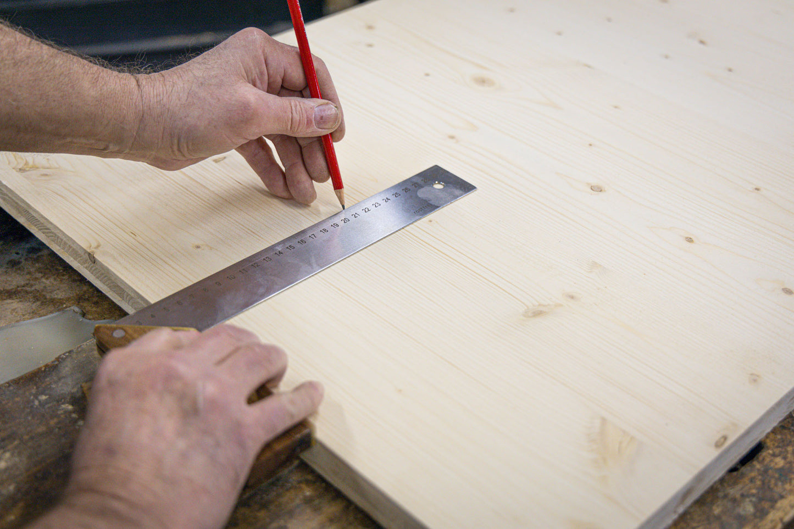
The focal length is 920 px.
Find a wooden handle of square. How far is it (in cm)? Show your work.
Position in the image: (268, 454)
Edge pixels: (98, 325), (297, 460)
Apparent size = √((297 - 98)² + (460 - 325)²) = 240 px
Actual size ≈ 14.5 cm
Distance from the camera = focal length · actual size / apparent size = 920 · 14.5 / 240 = 55.6 cm
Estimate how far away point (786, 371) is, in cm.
59.7
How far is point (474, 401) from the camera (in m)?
0.569
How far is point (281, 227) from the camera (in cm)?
69.8
